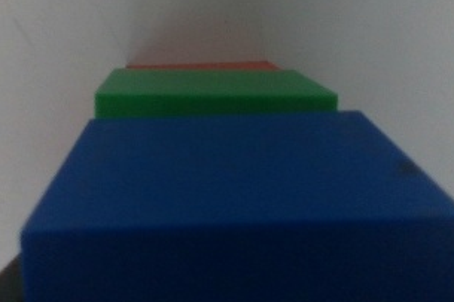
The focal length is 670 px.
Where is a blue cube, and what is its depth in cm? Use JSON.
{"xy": [240, 235], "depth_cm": 8.7}
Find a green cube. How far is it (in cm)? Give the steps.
Location: (142, 92)
Opposite edges: (95, 94), (322, 87)
Size in pixels = sqrt((322 - 95)**2 + (94 - 87)**2) = 227 px
Physical size ~ 6.1 cm
Depth = focal length * physical size / size in pixels = 670 * 6.1 / 227 = 18.0 cm
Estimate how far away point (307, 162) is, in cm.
11.4
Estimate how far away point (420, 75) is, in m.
0.237
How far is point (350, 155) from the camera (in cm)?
11.6
